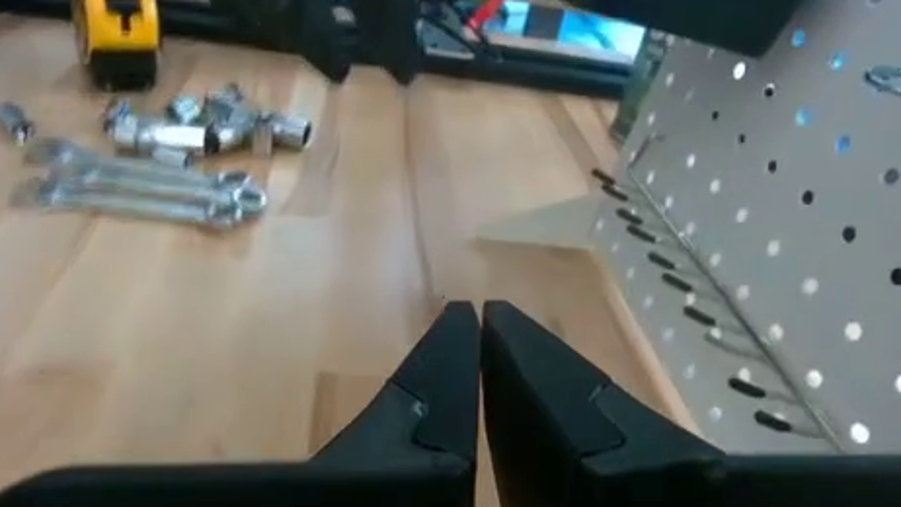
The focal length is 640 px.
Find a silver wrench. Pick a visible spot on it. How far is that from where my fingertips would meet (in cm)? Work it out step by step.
Where the fingertips would meet: pixel (502, 331), depth ≈ 10.9 cm
Silver wrench: pixel (57, 195), depth ≈ 36.6 cm
Ahead = object depth - fingertip depth = 36.6 - 10.9 = 25.7 cm
Right of the fingertips ≈ -23.3 cm
Down from the fingertips ≈ -3.4 cm
Distance = sqrt(ahead^2 + right^2 + down^2) = sqrt(25.7^2 + (-23.3)^2 + (-3.4)^2) = 34.9 cm
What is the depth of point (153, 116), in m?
0.461
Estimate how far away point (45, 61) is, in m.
0.512
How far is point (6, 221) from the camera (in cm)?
34.1
